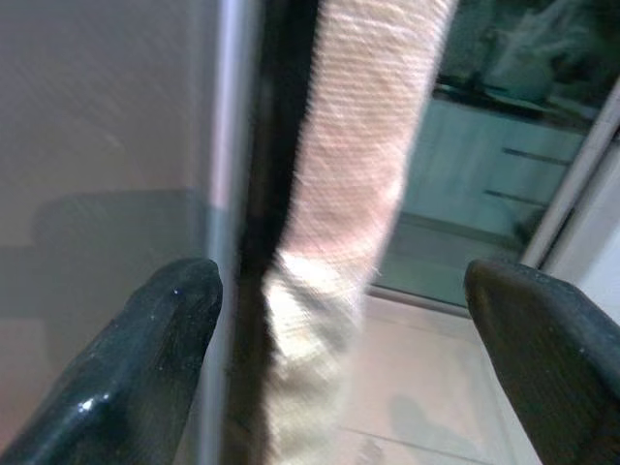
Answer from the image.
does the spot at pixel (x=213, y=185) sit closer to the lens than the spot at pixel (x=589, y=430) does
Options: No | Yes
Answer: No
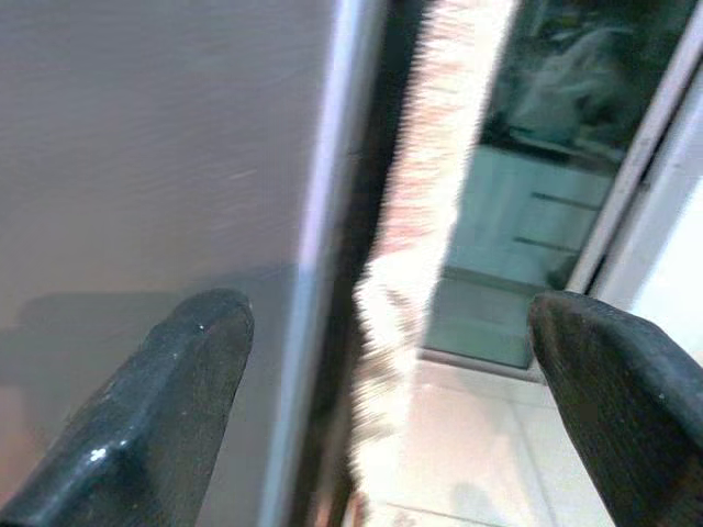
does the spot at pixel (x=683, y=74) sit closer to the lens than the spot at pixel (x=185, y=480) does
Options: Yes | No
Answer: No
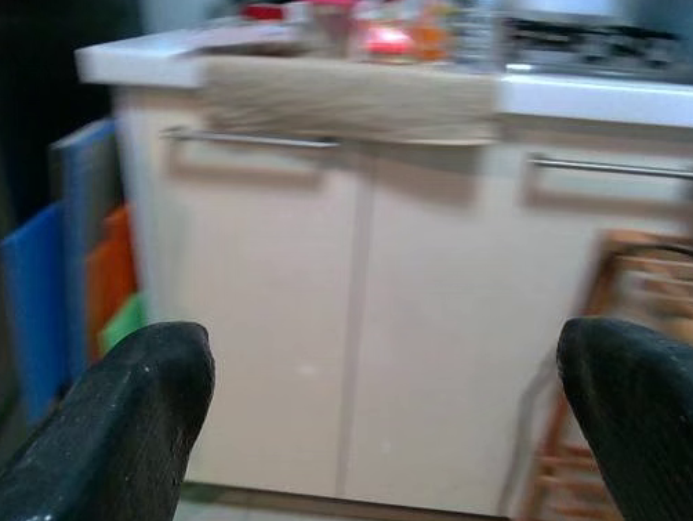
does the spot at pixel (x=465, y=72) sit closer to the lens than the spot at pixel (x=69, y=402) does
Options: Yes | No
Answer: No
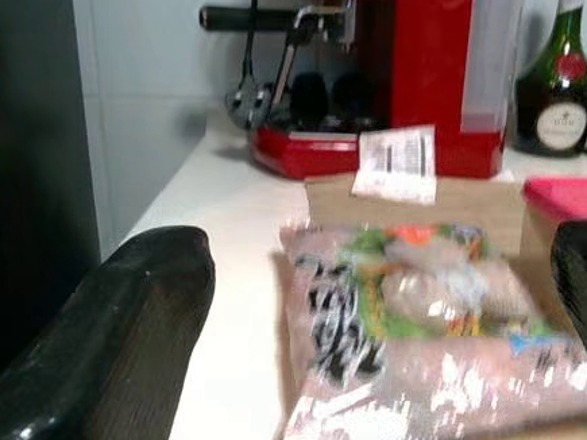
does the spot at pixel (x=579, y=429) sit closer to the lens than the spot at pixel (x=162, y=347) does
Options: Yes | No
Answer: No
